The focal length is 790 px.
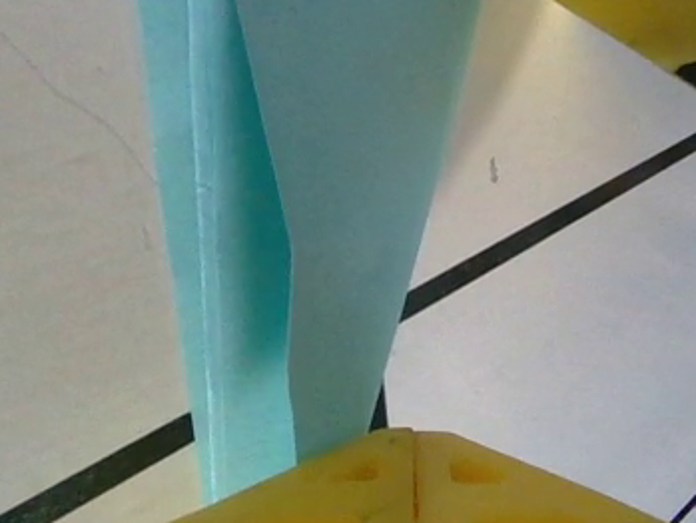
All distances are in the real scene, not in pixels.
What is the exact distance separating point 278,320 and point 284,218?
0.012 meters

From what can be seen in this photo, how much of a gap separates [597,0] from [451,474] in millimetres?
48

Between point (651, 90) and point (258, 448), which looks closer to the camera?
point (258, 448)

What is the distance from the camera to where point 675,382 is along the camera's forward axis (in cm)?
17.0

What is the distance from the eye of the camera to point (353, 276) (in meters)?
0.097

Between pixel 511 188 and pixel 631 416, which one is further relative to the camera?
pixel 631 416

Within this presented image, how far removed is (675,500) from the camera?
191mm

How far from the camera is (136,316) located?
0.261ft

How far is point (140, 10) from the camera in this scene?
0.069 meters

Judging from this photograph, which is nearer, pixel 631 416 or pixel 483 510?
pixel 483 510

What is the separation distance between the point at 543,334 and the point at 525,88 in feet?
0.140

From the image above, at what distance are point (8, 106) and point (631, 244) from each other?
0.108 metres

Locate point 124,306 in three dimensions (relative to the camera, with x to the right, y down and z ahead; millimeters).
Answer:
(-21, 4, 78)

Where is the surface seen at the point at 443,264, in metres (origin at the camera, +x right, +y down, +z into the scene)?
(0.013, 0.000, 0.107)

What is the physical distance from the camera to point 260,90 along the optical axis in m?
0.080

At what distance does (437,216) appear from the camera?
0.339 ft

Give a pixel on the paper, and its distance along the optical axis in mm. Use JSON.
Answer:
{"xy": [328, 98], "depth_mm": 85}

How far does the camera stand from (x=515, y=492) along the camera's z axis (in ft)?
0.252
